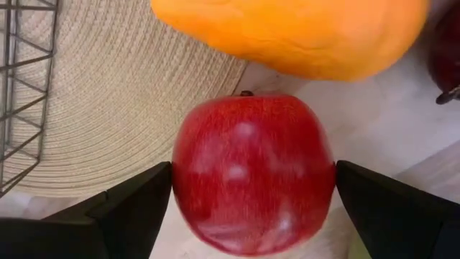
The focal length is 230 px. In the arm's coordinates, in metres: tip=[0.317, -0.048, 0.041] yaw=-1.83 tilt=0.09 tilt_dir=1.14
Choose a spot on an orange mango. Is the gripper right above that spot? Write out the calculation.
Orange mango: pixel (302, 36)
Going straight down, the gripper lands at: (253, 172)
Gap right in the picture ≈ 0.017 m
Gap up in the picture ≈ 0.058 m
Picture right, in the arm's axes = (cos(yaw), sin(yaw)) = (cos(-1.83), sin(-1.83)) = (-0.256, -0.967)
Picture up, in the arm's axes = (-sin(yaw), cos(yaw)) = (0.967, -0.256)
Move = gap right × picture right + gap up × picture up = 0.017 × (-0.256, -0.967) + 0.058 × (0.967, -0.256) = (0.052, -0.031) m
Goal = tip + move = (0.317, -0.048) + (0.052, -0.031) = (0.369, -0.079) m
Distance to move = √(0.052² + (-0.031)²) = 0.061 m
Lined up (within 0.02 m)? 0.061 ≥ 0.02, so no
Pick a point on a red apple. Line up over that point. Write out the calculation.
Red apple: pixel (251, 173)
Going straight down, the gripper lands at: (253, 172)
Gap right in the picture ≈ -0.001 m
Gap up in the picture ≈ 0.011 m
Picture right, in the arm's axes = (cos(yaw), sin(yaw)) = (cos(-1.83), sin(-1.83)) = (-0.256, -0.967)
Picture up, in the arm's axes = (-sin(yaw), cos(yaw)) = (0.967, -0.256)
Move = gap right × picture right + gap up × picture up = -0.001 × (-0.256, -0.967) + 0.011 × (0.967, -0.256) = (0.011, -0.002) m
Goal = tip + move = (0.317, -0.048) + (0.011, -0.002) = (0.328, -0.050) m
Distance to move = √(0.011² + (-0.002)²) = 0.011 m
Lined up already (within 0.02 m)? 0.011 < 0.02, so yes
